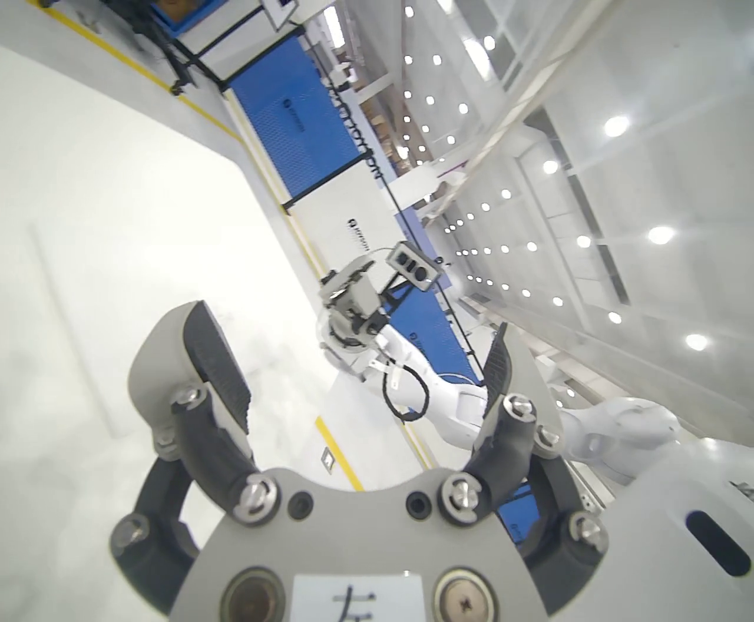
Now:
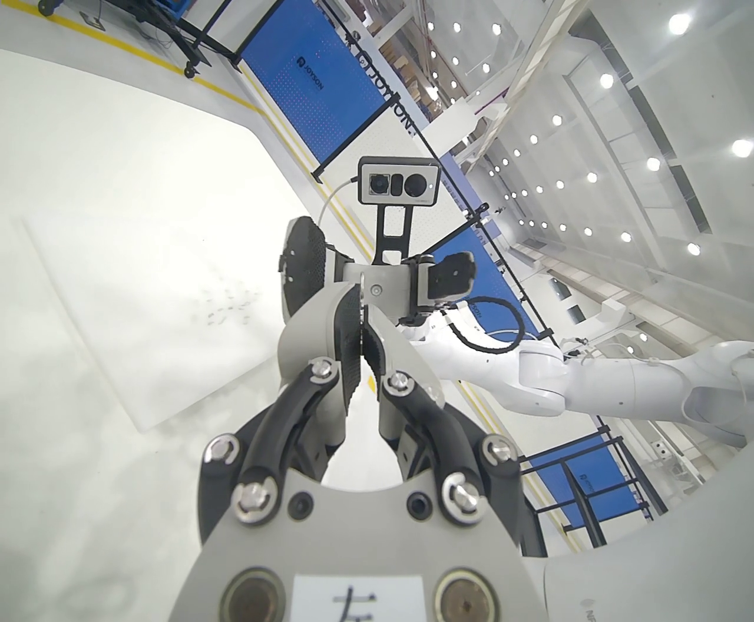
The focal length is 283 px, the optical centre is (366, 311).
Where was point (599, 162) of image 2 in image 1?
[538, 234]
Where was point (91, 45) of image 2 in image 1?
[83, 46]
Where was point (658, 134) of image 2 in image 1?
[589, 217]
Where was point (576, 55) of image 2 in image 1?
[527, 142]
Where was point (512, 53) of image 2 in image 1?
[474, 131]
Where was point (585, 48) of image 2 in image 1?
[535, 137]
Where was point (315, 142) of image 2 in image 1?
[289, 177]
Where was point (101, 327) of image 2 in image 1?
[92, 336]
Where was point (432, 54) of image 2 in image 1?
[406, 119]
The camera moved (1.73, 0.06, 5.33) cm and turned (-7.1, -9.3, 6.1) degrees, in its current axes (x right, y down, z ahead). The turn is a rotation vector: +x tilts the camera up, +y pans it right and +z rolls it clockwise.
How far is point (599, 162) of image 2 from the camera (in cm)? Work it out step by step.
Match in image 1: (538, 234)
Lens distortion: too large to triangulate
Estimated depth ≈ 448.9 cm
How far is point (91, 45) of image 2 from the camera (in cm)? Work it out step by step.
Match in image 1: (83, 46)
Lens distortion: too large to triangulate
Estimated depth ≈ 124.1 cm
